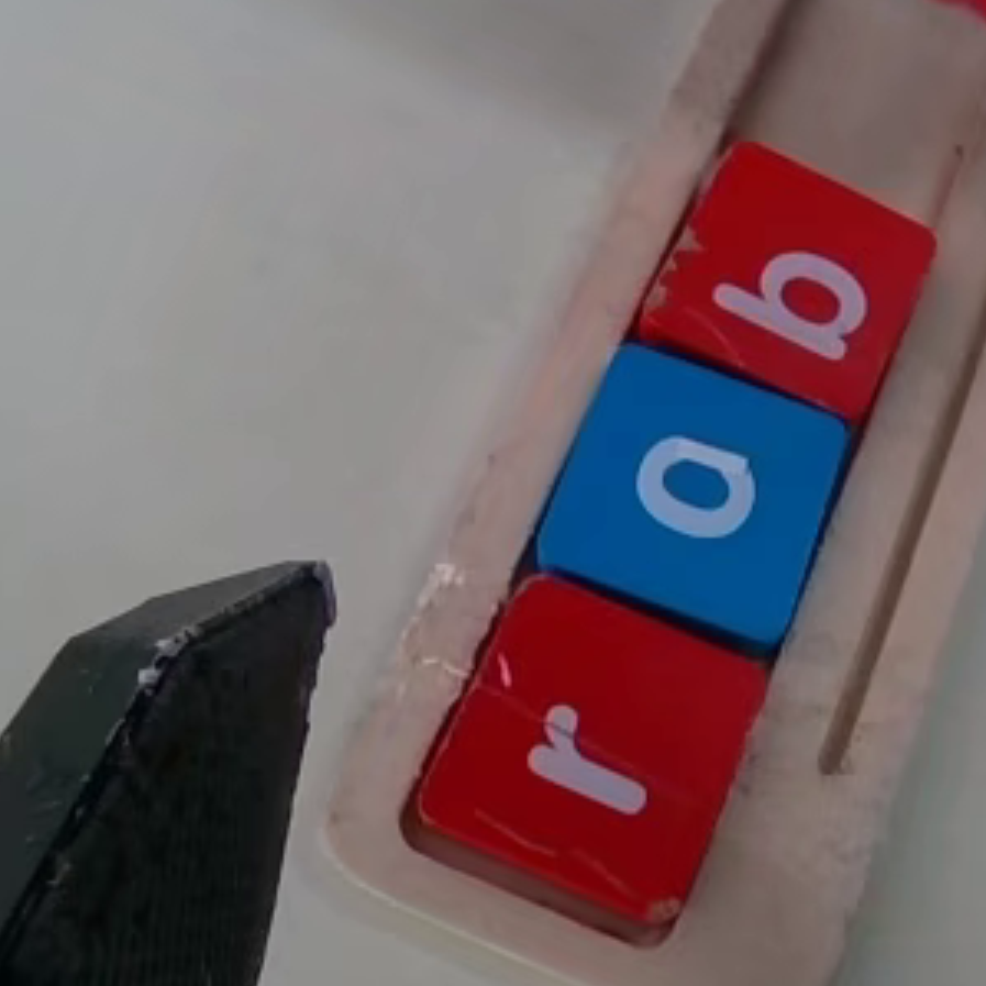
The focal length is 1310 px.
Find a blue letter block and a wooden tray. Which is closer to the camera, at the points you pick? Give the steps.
Blue letter block: at (694, 496), depth ≈ 15.2 cm
Wooden tray: at (826, 57), depth ≈ 18.9 cm
Compare the depths: 15.2 < 18.9
Answer: blue letter block
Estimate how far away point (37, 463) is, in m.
0.155
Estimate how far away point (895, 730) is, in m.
0.152
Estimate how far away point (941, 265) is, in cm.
17.5
